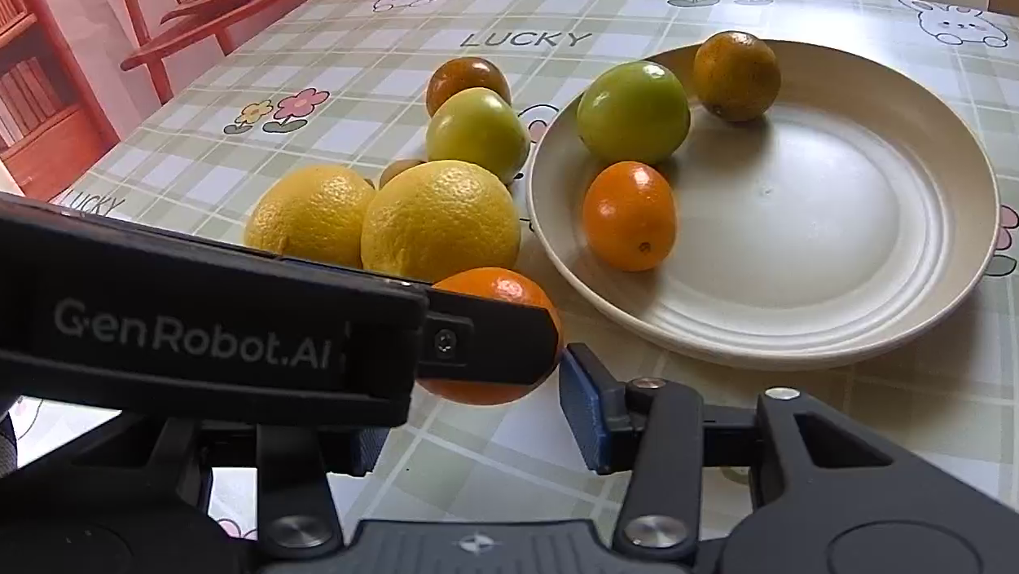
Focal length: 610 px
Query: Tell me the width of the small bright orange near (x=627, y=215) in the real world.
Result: around 3.3 cm
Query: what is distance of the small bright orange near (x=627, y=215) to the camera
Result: around 20.1 cm
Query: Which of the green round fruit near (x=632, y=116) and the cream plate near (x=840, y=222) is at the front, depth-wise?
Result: the cream plate
